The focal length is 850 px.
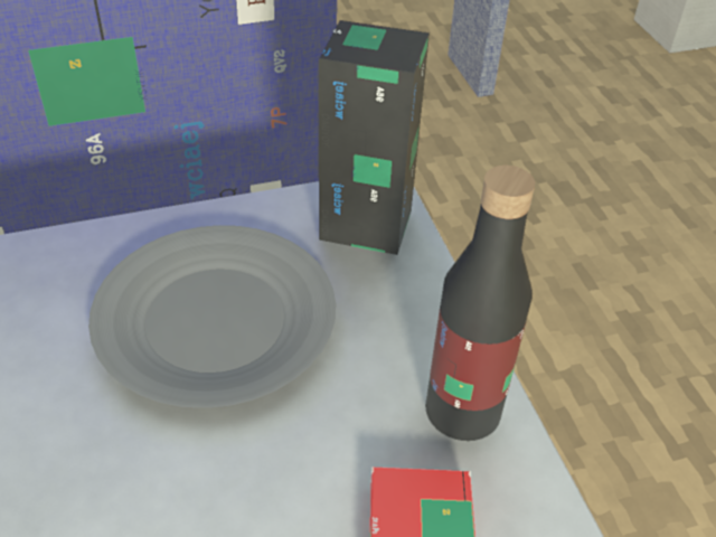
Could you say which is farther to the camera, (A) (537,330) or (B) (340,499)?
(A) (537,330)

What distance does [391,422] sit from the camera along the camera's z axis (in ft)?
2.168

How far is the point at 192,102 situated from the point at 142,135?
0.270 feet

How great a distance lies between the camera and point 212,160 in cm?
117.7

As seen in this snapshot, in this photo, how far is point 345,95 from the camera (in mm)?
685

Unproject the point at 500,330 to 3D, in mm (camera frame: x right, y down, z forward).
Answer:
(94, 41, 561)

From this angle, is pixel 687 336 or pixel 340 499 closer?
pixel 340 499

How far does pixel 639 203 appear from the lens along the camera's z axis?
2.116 m

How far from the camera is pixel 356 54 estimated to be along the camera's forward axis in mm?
673

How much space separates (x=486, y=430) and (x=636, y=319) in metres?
1.293

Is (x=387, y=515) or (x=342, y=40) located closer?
(x=387, y=515)

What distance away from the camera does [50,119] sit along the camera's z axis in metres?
1.058

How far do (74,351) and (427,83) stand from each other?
1.927 m

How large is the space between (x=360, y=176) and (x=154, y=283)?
0.677 feet

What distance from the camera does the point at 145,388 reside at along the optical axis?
0.655 m

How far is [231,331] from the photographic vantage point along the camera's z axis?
0.715m

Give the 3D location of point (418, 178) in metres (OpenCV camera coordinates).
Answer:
(0.155, -0.229, 2.159)

